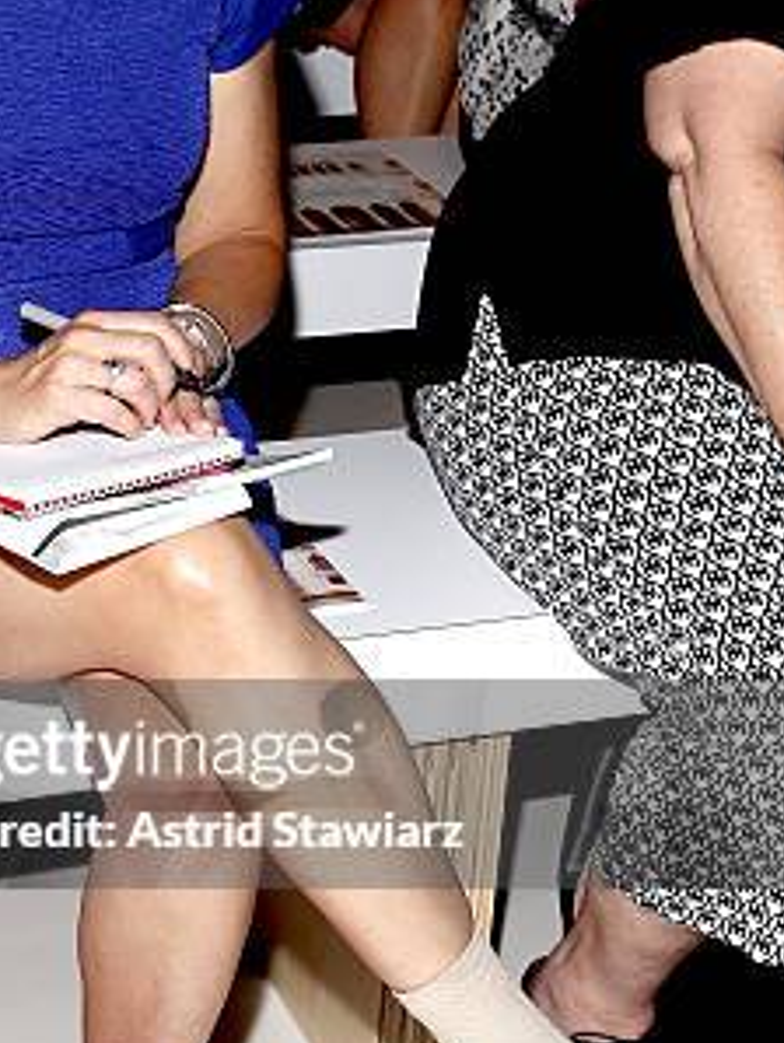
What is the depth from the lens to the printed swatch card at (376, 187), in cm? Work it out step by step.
Opposite edges: (289, 201), (444, 190)
True span across the view ≈ 18.2 cm
Span in the image = √((444 - 289)² + (201 - 190)²) = 155 px
Focal length ≈ 2760 px
Depth = focal length · true span / span in the image = 2760 · 18.2 / 155 = 324.1 cm
